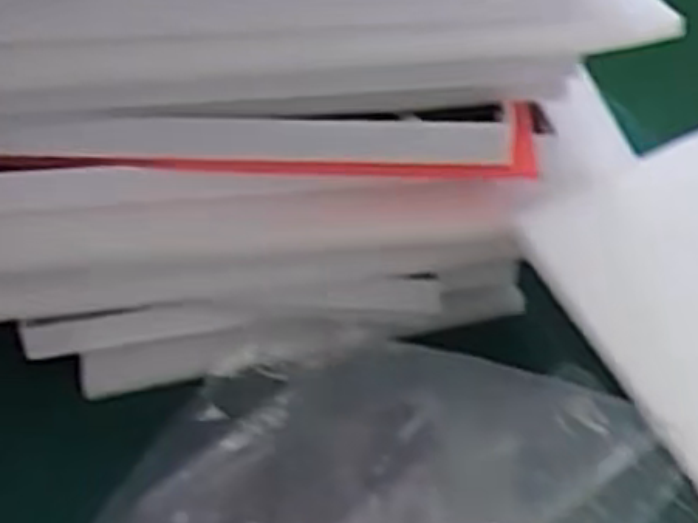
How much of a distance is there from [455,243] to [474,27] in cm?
9.4

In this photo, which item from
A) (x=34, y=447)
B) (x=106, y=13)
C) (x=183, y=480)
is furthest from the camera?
(x=34, y=447)

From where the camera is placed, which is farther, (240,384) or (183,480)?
(240,384)

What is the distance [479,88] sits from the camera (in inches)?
17.46

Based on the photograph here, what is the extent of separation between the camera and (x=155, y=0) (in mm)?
415

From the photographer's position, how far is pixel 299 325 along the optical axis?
0.549 metres

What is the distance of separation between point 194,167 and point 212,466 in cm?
12.8

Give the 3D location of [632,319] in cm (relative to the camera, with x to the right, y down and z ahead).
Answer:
(13.7, 2.8, 51.5)

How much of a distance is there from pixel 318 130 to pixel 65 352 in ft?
0.605

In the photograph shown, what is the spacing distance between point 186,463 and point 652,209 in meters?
0.234

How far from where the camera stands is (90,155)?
455 mm

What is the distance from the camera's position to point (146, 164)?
18.00 inches

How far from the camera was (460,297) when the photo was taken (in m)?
0.572

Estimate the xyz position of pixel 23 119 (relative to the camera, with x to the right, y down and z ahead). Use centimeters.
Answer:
(-13.1, -5.8, 44.7)

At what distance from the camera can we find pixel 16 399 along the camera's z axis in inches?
20.96

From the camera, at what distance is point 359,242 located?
461 mm

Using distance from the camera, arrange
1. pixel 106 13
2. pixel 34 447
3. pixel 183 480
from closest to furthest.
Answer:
pixel 106 13 → pixel 183 480 → pixel 34 447

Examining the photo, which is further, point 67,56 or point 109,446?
point 109,446

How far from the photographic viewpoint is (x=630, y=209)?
0.485 m

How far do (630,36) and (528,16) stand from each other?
43 mm

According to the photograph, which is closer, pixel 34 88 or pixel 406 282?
pixel 34 88

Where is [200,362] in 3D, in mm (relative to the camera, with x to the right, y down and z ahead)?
(-72, 48, 544)

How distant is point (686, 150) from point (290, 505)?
228mm
